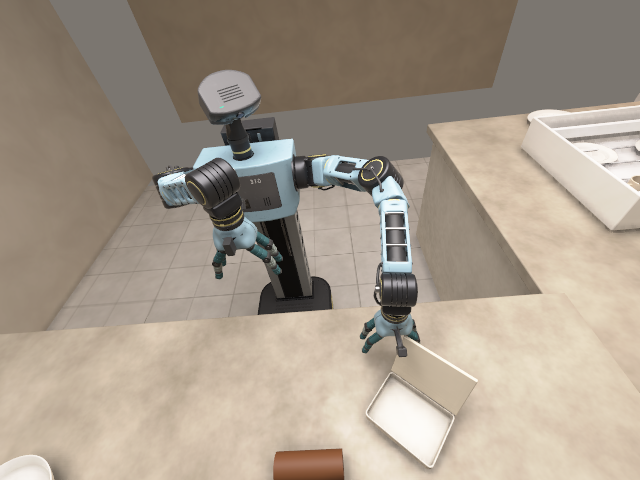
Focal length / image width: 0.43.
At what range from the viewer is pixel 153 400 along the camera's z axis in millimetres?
745

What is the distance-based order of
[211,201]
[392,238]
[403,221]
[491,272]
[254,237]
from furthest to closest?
[491,272]
[403,221]
[392,238]
[254,237]
[211,201]

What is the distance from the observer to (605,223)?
993mm

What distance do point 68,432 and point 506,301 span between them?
121.6cm

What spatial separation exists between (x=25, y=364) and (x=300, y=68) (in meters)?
4.29

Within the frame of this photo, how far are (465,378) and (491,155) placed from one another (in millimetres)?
1186

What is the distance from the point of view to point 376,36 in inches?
149.80

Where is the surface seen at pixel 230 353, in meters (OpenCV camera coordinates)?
(-0.254, 0.322, 0.814)

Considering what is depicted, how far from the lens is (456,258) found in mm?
1561

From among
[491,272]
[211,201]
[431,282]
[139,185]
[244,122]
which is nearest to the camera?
[211,201]

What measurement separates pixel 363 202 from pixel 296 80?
257.1cm

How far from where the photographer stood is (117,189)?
2827 mm

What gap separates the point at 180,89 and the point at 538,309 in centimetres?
494.4

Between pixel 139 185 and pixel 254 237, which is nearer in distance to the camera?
pixel 254 237

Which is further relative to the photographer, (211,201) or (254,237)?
(254,237)

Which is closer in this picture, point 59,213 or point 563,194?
point 563,194

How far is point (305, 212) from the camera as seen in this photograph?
2662 mm

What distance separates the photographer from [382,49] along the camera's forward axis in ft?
12.83

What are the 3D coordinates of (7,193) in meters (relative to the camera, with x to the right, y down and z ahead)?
(-2.035, -0.303, 1.865)

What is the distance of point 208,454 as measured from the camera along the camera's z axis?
650 millimetres

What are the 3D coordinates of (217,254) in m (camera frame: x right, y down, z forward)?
(-0.207, 0.029, 0.578)

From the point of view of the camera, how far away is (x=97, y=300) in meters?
2.17

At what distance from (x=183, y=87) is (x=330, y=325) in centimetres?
463.3
